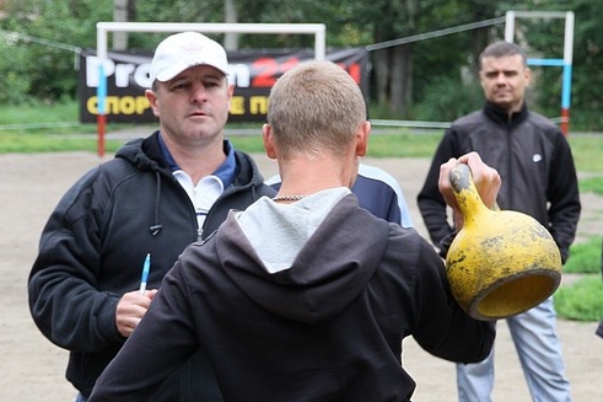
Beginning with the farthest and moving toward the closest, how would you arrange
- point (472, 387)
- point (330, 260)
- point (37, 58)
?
point (37, 58)
point (472, 387)
point (330, 260)

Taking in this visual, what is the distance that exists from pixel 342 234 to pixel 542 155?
173 inches

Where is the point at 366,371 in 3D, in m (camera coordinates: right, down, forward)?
(0.12, 0.32, 2.78)

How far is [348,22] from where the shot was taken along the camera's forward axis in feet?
125

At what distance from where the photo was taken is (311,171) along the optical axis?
2.81 metres

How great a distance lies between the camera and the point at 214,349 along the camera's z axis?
2782mm

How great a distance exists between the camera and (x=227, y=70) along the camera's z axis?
157 inches

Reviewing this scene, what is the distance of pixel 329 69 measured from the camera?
2.86 metres

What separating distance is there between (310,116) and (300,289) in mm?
326

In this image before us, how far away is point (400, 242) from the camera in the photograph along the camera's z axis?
282 centimetres

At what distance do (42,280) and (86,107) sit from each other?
70.3 ft

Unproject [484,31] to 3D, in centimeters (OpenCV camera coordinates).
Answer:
(472, -437, 3878)

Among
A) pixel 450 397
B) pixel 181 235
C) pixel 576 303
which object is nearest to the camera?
pixel 181 235

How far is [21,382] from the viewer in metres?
8.82

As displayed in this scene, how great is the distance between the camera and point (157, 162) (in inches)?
154

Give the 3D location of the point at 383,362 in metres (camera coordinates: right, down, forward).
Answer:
(0.15, 0.30, 2.79)

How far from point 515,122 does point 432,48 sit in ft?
108

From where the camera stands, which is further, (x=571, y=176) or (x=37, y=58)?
(x=37, y=58)

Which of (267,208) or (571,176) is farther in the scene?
(571,176)

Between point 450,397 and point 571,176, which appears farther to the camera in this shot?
point 450,397

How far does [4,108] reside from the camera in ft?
122

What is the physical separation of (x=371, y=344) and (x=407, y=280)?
0.45 ft

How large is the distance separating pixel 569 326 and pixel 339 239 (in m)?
8.55
